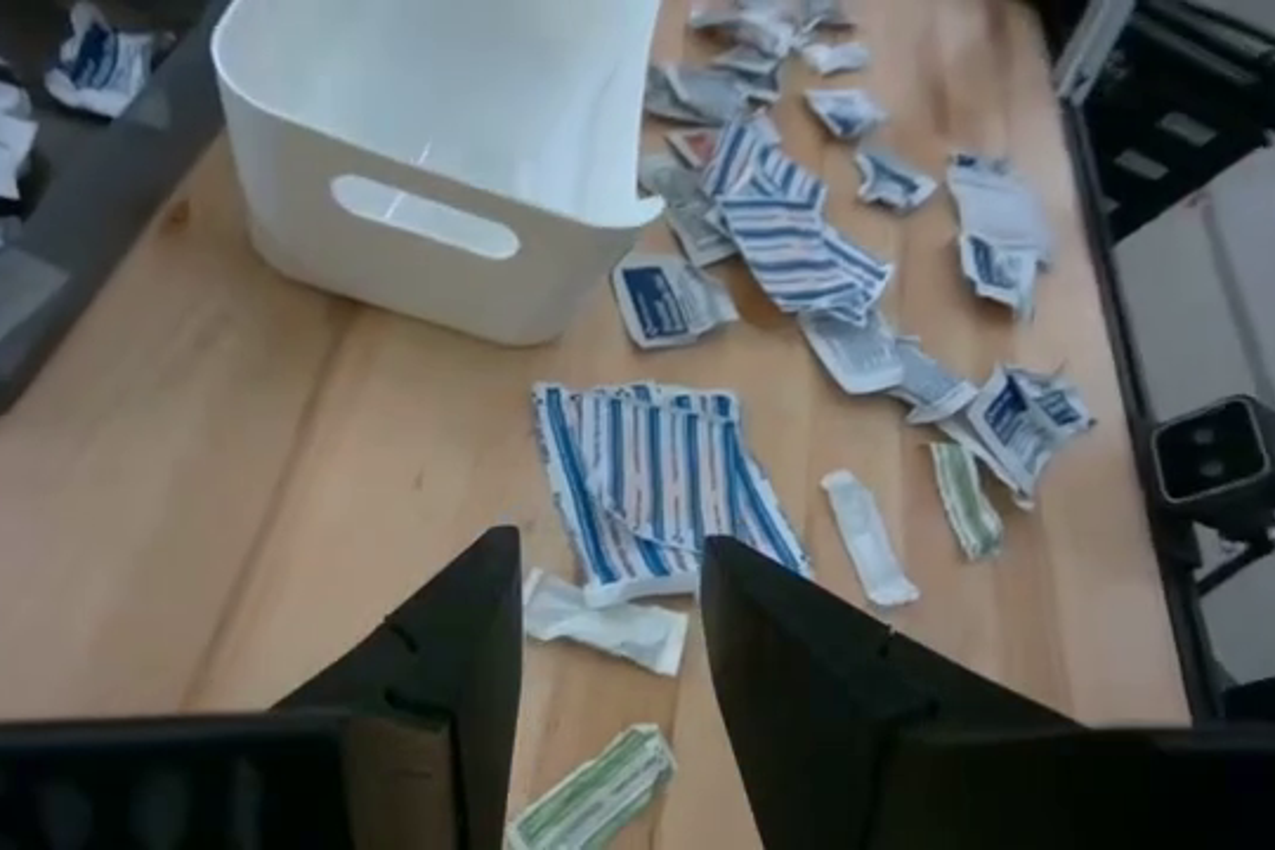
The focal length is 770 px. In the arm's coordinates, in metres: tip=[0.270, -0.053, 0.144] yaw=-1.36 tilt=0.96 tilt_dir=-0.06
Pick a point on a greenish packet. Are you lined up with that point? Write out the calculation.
Greenish packet: pixel (593, 792)
Where the gripper would land if it went straight down: (418, 740)
Gap right in the image ≈ 0.055 m
Gap up in the image ≈ -0.012 m
Image right, in the arm's axes = (cos(yaw), sin(yaw)) = (cos(-1.36), sin(-1.36)) = (0.209, -0.978)
Image up, in the arm's axes = (-sin(yaw), cos(yaw)) = (0.978, 0.209)
Move = gap right · image right + gap up · image up = 0.055 · (0.209, -0.978) + (-0.012) · (0.978, 0.209) = (0.000, -0.056) m
New position = tip + move = (0.270, -0.053) + (0.000, -0.056) = (0.270, -0.109) m
Distance to move = √(0.000² + (-0.056)²) = 0.056 m
Lined up (within 0.02 m)? 0.056 ≥ 0.02, so no
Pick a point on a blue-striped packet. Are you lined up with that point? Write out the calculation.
Blue-striped packet: pixel (652, 485)
Where the gripper would land if it went straight down: (418, 740)
Gap right in the image ≈ 0.077 m
Gap up in the image ≈ 0.091 m
Image right, in the arm's axes = (cos(yaw), sin(yaw)) = (cos(-1.36), sin(-1.36)) = (0.209, -0.978)
Image up, in the arm's axes = (-sin(yaw), cos(yaw)) = (0.978, 0.209)
Move = gap right · image right + gap up · image up = 0.077 · (0.209, -0.978) + 0.091 · (0.978, 0.209) = (0.105, -0.056) m
New position = tip + move = (0.270, -0.053) + (0.105, -0.056) = (0.375, -0.109) m
Distance to move = √(0.105² + (-0.056)²) = 0.119 m
Lined up (within 0.02 m)? 0.119 ≥ 0.02, so no
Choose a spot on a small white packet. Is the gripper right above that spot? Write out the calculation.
Small white packet: pixel (605, 622)
Where the gripper would land if it went straight down: (418, 740)
Gap right in the image ≈ 0.057 m
Gap up in the image ≈ 0.039 m
Image right, in the arm's axes = (cos(yaw), sin(yaw)) = (cos(-1.36), sin(-1.36)) = (0.209, -0.978)
Image up, in the arm's axes = (-sin(yaw), cos(yaw)) = (0.978, 0.209)
Move = gap right · image right + gap up · image up = 0.057 · (0.209, -0.978) + 0.039 · (0.978, 0.209) = (0.050, -0.048) m
New position = tip + move = (0.270, -0.053) + (0.050, -0.048) = (0.320, -0.101) m
Distance to move = √(0.050² + (-0.048)²) = 0.069 m
Lined up (within 0.02 m)? 0.069 ≥ 0.02, so no
